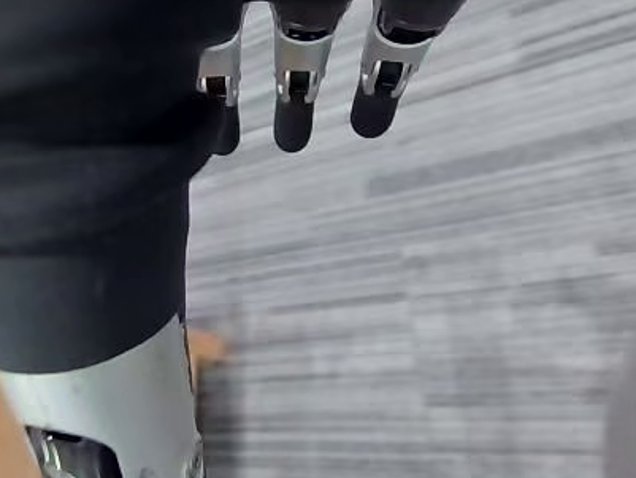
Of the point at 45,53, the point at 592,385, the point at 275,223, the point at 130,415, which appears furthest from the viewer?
the point at 275,223

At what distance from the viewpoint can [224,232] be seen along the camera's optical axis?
69.5cm

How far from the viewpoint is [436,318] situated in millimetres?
537

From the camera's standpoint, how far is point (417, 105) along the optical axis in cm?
63.2

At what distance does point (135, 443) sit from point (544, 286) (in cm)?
50.6

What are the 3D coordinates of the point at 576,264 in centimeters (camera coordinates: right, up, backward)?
(24.8, -2.5, -50.1)

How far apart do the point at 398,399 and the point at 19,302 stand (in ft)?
1.701

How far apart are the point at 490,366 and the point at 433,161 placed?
242 mm

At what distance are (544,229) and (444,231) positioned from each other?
0.097m

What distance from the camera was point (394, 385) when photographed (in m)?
0.533

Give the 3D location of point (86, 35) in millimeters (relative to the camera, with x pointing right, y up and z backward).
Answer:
(-20, 18, -40)

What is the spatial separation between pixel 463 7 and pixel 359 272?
0.370 metres

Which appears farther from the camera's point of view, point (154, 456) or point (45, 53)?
point (154, 456)

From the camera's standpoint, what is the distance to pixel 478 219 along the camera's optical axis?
553mm

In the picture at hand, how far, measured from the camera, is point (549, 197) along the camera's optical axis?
0.533 metres

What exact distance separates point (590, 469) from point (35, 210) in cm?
50.5

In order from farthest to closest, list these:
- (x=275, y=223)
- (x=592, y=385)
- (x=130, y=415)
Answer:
1. (x=275, y=223)
2. (x=592, y=385)
3. (x=130, y=415)

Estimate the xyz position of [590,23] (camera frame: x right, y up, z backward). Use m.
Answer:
(0.297, 0.238, -0.573)

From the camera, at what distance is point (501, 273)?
52.7cm

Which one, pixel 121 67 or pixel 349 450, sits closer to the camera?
pixel 121 67

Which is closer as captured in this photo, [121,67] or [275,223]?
[121,67]

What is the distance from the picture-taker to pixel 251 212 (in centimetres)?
68.6

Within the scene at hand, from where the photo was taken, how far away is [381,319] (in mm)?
560
